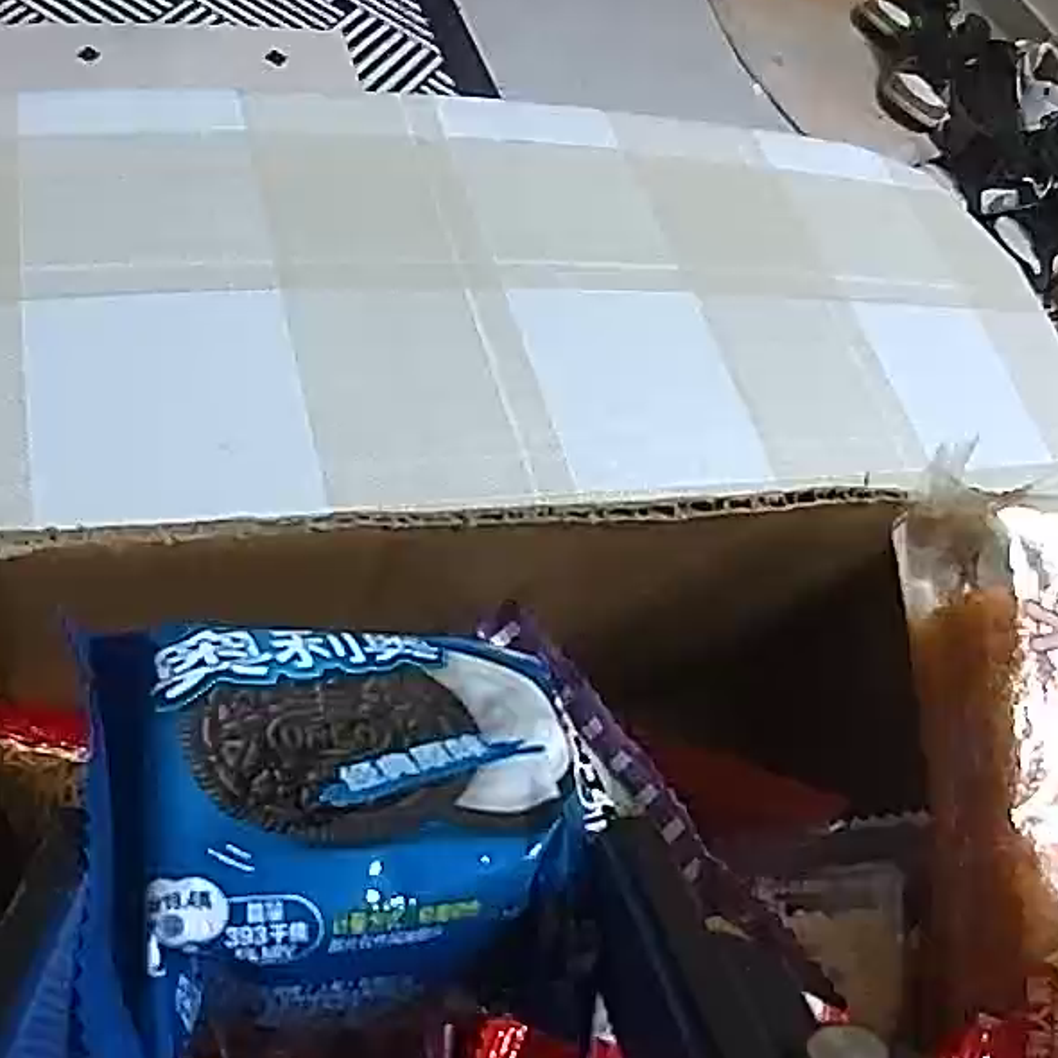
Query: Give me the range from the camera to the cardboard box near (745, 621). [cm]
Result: 22.0 cm.
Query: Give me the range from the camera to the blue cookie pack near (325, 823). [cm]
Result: 10.5 cm.
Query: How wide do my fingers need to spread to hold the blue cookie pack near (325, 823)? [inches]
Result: 1.9 in.
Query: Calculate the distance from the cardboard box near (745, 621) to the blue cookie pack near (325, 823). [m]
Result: 0.142 m.
